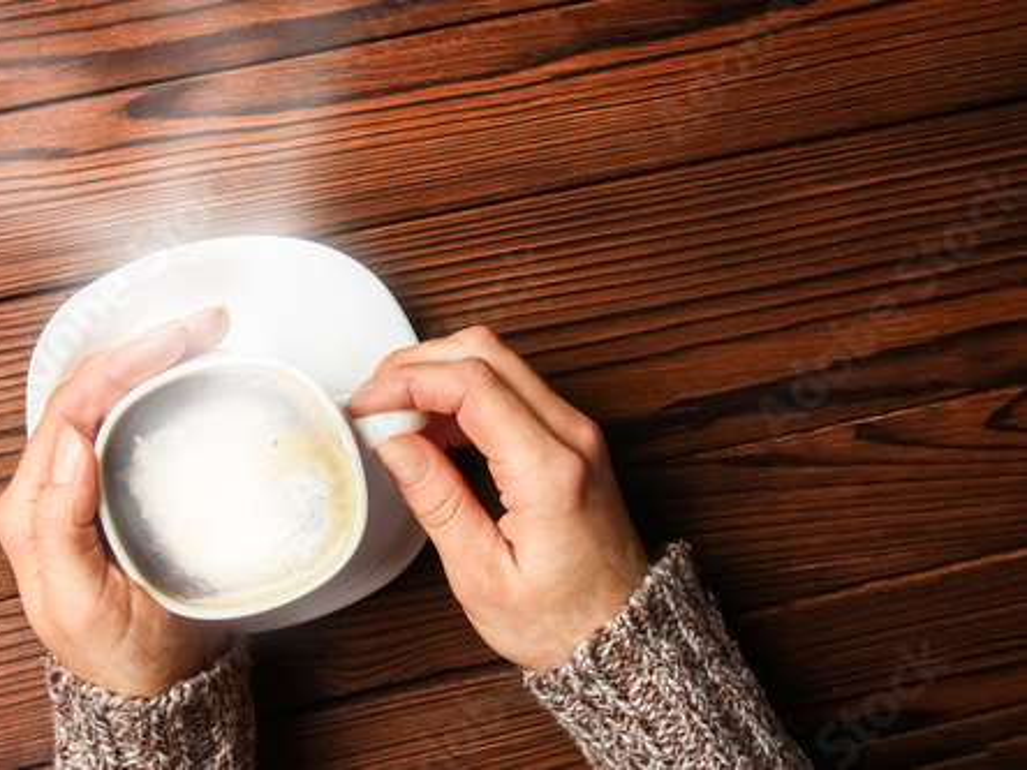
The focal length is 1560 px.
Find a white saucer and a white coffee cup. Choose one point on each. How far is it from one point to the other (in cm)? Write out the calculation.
White saucer: pixel (276, 324), depth ≈ 58.6 cm
White coffee cup: pixel (237, 484), depth ≈ 51.5 cm
Gap across the image ≈ 5.6 cm
Depth gap = 58.6 - 51.5 = 7.1 cm
Distance = √(gap across the image² + depth gap²) = √(5.6² + 7.1²) = 9.0 cm
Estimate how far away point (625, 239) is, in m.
0.637
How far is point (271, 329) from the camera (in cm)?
58.6
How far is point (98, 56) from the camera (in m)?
0.614
